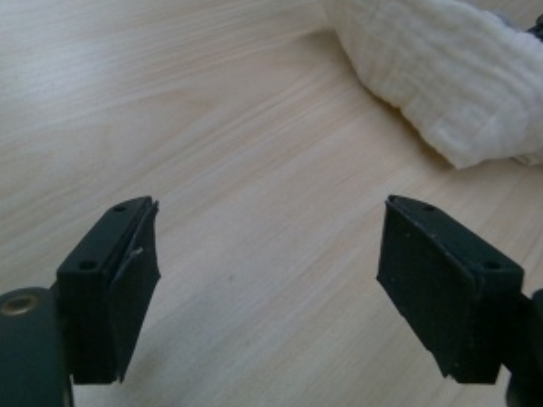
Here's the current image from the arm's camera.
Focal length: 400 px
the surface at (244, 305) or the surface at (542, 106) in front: the surface at (244, 305)
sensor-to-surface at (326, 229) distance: 171 mm
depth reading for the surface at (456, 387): 143 mm
